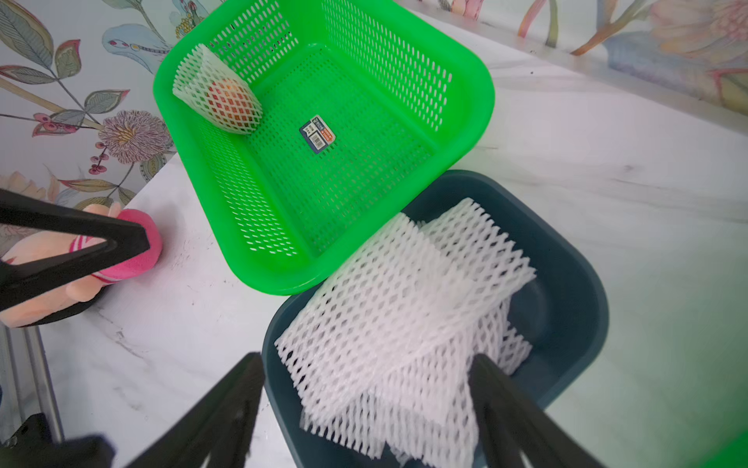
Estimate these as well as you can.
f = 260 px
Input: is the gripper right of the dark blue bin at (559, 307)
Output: nope
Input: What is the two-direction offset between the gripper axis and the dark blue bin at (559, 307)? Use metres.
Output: right 0.155 m / down 0.062 m
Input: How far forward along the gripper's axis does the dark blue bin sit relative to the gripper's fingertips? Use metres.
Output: 0.100 m
